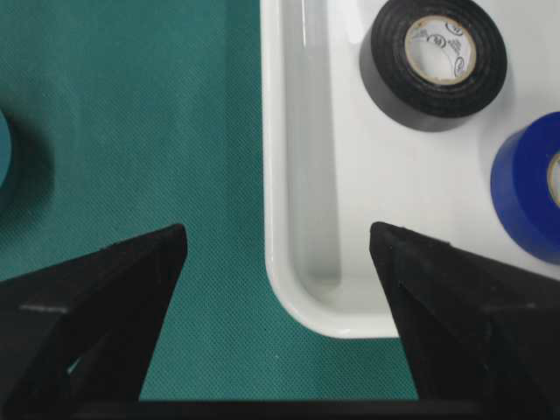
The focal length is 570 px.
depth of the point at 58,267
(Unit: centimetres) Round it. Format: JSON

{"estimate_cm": 11}

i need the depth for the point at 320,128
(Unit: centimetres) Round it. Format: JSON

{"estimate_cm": 27}

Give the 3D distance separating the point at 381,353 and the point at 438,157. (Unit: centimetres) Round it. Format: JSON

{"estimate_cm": 10}

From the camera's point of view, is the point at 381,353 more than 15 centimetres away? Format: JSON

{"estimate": true}

